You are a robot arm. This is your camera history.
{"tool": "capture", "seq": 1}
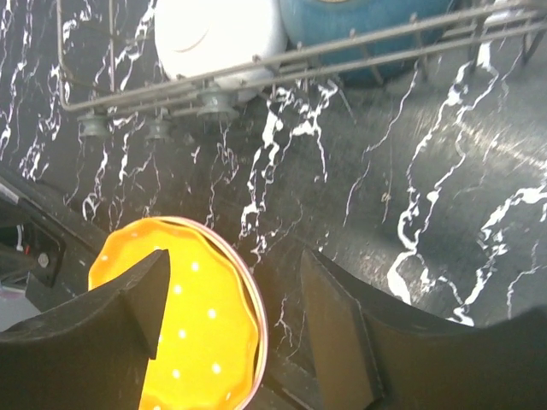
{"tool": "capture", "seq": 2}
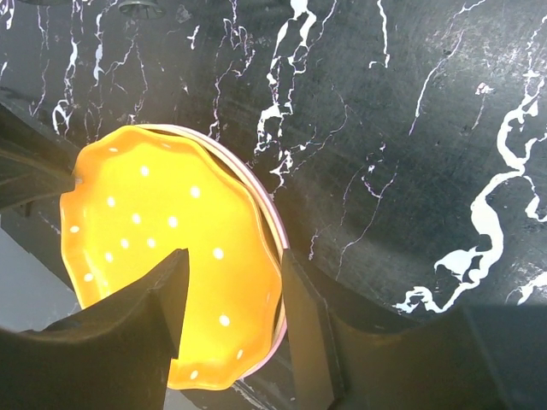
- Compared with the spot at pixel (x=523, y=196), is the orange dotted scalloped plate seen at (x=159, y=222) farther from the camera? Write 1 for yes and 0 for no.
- 1
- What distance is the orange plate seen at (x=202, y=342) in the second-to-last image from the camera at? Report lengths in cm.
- 33.0 cm.
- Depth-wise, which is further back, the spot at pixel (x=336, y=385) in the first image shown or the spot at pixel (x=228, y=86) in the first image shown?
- The spot at pixel (x=228, y=86) in the first image shown.
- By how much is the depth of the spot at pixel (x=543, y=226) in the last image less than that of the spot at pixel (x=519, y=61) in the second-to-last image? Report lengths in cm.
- 6.0 cm.
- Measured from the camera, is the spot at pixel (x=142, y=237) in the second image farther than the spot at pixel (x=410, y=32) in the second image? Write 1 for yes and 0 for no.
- 1
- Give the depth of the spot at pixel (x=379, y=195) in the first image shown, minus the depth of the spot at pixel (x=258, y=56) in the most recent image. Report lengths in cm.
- 5.0 cm.
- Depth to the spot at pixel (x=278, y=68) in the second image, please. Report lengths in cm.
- 23.6 cm.
